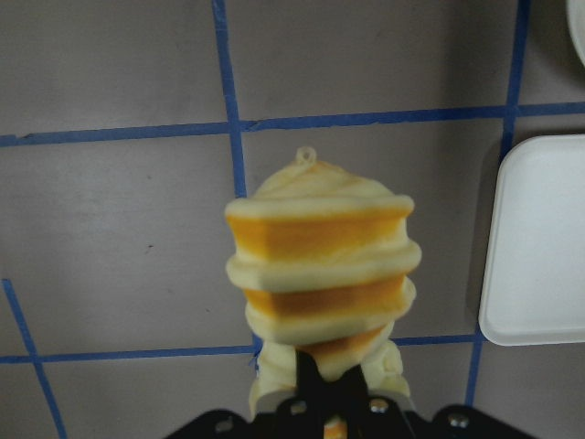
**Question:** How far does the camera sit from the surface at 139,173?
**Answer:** It's 381 mm away.

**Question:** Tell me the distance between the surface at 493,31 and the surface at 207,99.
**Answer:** That's roughly 237 mm.

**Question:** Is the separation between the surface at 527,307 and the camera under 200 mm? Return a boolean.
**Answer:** False

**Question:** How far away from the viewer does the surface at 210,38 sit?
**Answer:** Around 337 mm.

